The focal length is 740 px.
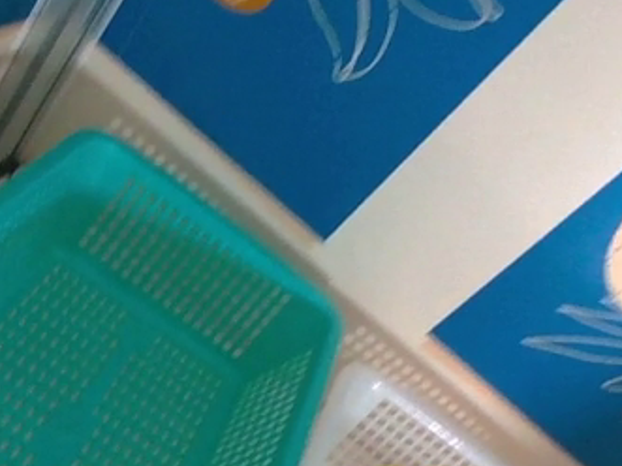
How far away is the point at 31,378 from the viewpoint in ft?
1.796

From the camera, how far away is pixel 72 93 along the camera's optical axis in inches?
26.18

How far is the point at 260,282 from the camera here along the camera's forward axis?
0.630 m

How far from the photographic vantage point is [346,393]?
58.5 centimetres

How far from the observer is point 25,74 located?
2.079ft

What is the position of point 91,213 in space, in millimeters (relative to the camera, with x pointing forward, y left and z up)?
(621, 175, 16)

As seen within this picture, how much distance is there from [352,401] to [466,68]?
11.15 inches

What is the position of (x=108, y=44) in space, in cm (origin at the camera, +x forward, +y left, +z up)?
(63.3, 16.5, 15.6)

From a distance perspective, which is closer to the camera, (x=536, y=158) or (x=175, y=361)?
(x=536, y=158)

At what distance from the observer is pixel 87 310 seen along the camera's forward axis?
0.612 m

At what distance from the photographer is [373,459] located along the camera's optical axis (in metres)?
0.639

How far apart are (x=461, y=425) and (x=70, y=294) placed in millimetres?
362

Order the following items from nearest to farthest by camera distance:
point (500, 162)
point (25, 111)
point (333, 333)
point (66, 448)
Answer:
point (66, 448)
point (500, 162)
point (333, 333)
point (25, 111)

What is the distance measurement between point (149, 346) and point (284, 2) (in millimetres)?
295

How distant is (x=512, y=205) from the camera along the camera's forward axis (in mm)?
577

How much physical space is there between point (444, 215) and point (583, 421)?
23.5 cm

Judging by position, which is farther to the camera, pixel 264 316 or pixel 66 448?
pixel 264 316

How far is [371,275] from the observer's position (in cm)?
64.8

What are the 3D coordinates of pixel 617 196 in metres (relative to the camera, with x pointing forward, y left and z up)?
(0.544, -0.235, 0.028)

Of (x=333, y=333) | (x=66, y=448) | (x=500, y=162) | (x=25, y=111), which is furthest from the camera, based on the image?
(x=25, y=111)

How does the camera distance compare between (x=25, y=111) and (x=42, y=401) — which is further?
(x=25, y=111)

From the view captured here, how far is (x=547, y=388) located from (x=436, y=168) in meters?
0.227

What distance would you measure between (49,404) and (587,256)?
0.418 meters
